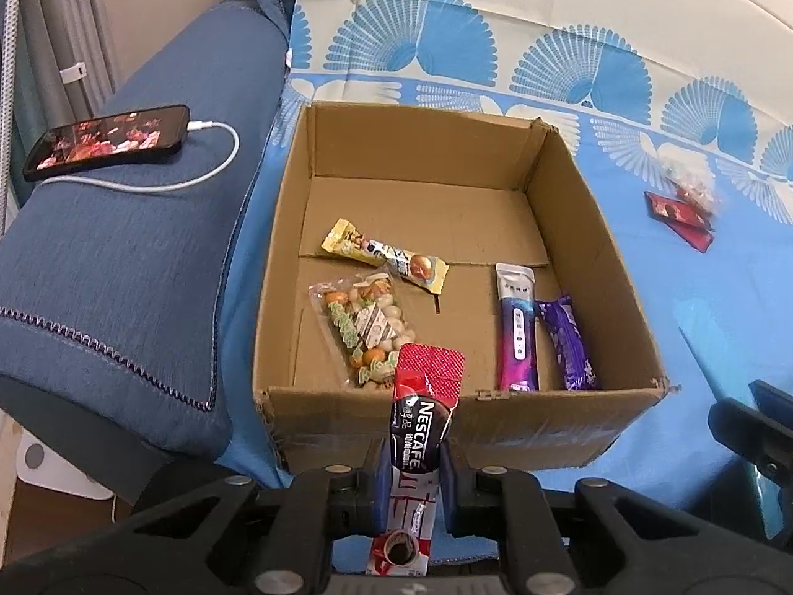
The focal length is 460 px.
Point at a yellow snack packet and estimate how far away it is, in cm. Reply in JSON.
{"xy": [424, 270], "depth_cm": 44.3}
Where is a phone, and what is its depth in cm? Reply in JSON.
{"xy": [139, 136], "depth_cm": 32.0}
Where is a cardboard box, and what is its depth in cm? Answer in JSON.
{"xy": [476, 192], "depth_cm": 54.3}
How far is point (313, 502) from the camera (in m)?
0.086
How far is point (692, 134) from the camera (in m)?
0.718
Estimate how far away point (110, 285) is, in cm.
26.8
